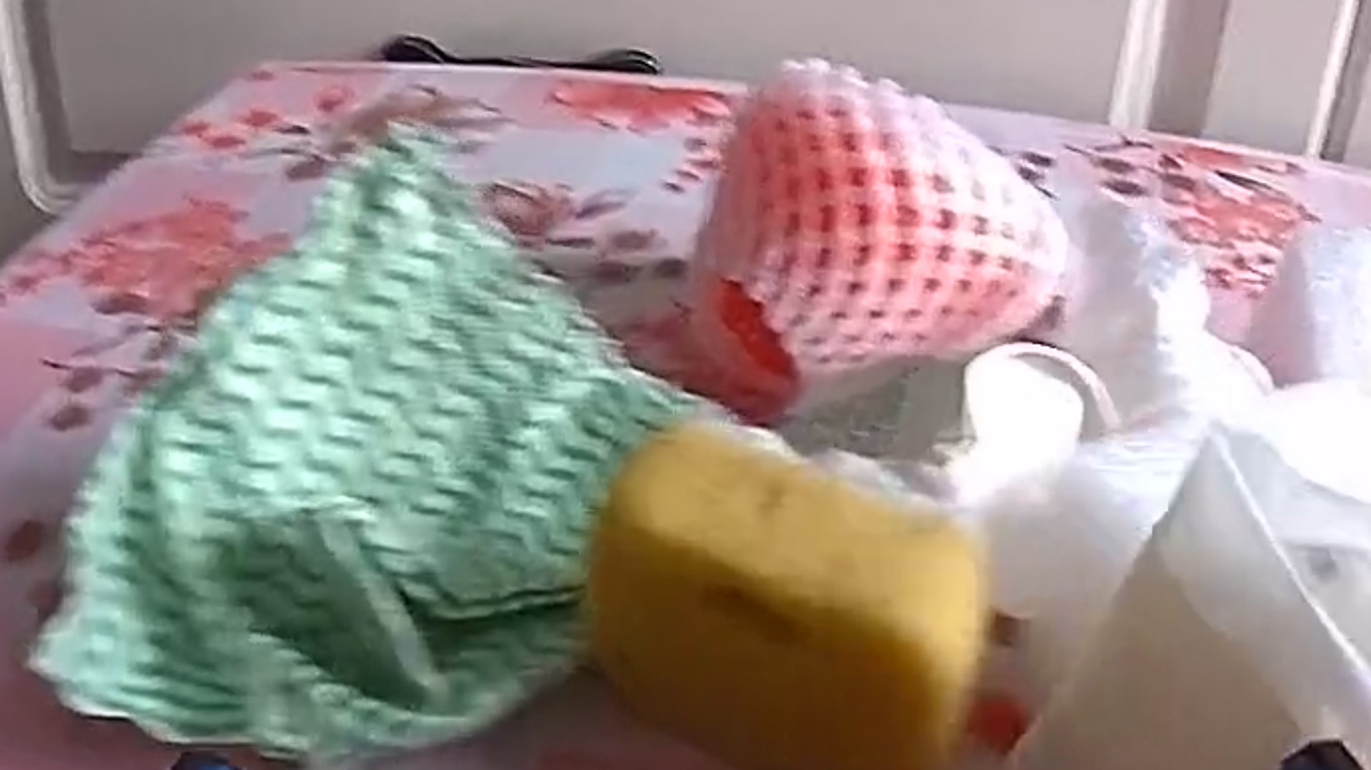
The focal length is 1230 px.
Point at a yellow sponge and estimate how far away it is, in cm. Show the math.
Location: (775, 615)
Edge pixels: (592, 539), (970, 693)
Size in the image = sqrt((970 - 592)^2 + (693 - 539)^2) = 408 px
Actual size: about 6.4 cm
Depth = focal length * actual size / size in the image = 1230 * 6.4 / 408 = 19.3 cm
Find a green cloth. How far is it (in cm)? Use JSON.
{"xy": [333, 534], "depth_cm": 19.2}
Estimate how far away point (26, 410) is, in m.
0.289
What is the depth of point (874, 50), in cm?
51.2
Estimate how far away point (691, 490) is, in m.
0.193
